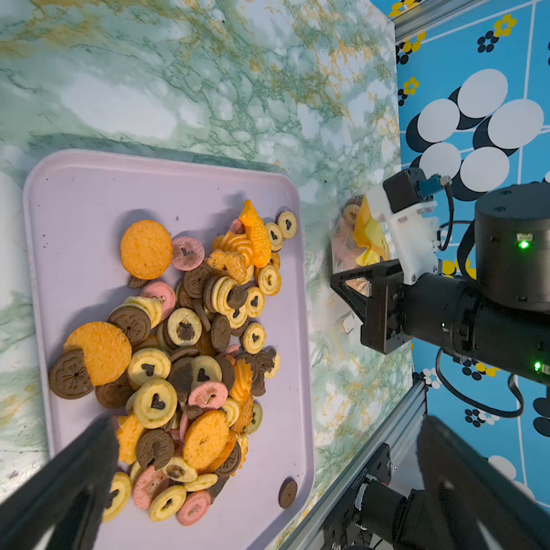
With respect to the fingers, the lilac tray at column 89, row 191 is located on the left.
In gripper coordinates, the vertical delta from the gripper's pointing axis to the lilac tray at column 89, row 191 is 0.028 meters up.
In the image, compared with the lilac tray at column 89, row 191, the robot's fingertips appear lower.
